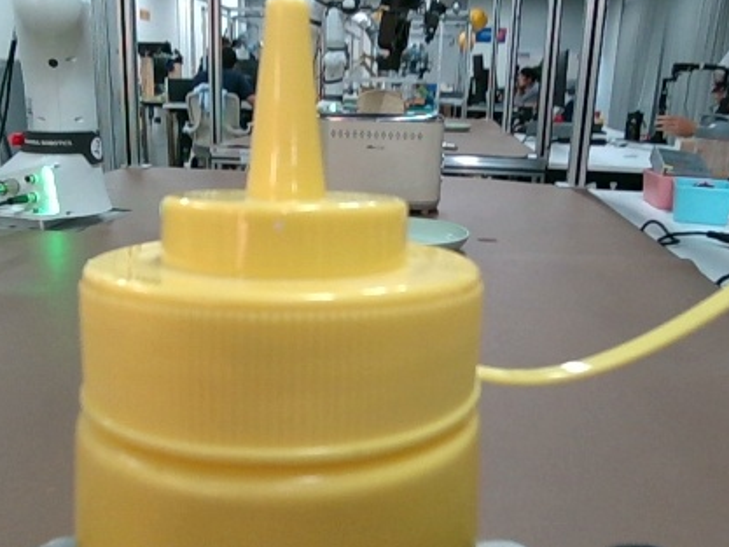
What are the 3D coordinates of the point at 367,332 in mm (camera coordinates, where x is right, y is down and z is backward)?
(0, 7, -78)

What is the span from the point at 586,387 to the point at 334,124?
0.785 metres

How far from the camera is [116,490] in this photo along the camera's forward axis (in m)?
0.084

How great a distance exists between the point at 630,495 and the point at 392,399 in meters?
0.395

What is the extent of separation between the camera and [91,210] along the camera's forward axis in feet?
3.686

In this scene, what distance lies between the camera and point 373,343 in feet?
0.258

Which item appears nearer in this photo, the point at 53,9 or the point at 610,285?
the point at 610,285

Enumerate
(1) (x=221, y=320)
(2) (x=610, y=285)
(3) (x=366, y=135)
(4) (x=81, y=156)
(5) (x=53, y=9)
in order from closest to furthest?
(1) (x=221, y=320)
(2) (x=610, y=285)
(5) (x=53, y=9)
(4) (x=81, y=156)
(3) (x=366, y=135)

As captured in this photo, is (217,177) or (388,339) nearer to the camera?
(388,339)

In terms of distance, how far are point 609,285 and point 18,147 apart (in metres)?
0.939

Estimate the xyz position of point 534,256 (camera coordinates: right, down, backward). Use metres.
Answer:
(0.248, -0.026, -0.999)

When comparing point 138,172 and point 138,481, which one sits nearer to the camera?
point 138,481

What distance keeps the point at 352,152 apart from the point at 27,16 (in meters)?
0.570

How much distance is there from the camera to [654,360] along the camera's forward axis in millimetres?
631

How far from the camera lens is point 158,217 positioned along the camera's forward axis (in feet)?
3.856

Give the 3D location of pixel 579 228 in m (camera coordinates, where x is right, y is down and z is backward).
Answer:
(0.382, -0.081, -1.212)

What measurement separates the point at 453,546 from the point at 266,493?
30 mm

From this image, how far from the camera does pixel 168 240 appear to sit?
0.089 metres

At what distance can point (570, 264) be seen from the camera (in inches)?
37.40

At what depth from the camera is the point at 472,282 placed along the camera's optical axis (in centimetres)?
9.0

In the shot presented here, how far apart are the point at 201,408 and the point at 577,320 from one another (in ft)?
2.288

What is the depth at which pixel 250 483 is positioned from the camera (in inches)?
3.07

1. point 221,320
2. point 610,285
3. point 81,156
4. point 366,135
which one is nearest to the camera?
point 221,320
